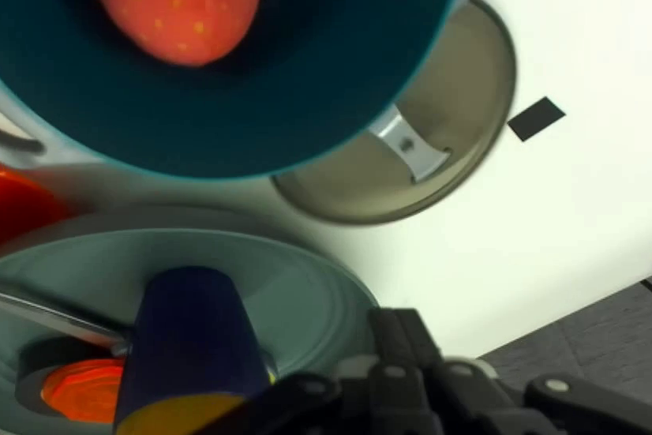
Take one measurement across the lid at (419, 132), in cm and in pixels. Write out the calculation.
Physical span ~ 11.5 cm
Edges: (323, 219), (513, 49)
Span in the image = sqrt((513 - 323)**2 + (219 - 49)**2) = 255 px
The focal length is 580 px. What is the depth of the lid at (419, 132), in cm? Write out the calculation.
Depth = focal length * physical span / span in the image = 580 * 11.5 / 255 = 26.2 cm
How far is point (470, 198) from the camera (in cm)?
30.3
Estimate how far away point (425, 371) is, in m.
0.130
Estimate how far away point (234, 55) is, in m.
0.201
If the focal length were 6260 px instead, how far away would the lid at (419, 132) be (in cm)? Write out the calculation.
Depth = focal length * physical span / span in the image = 6260 * 11.5 / 255 = 282.3 cm
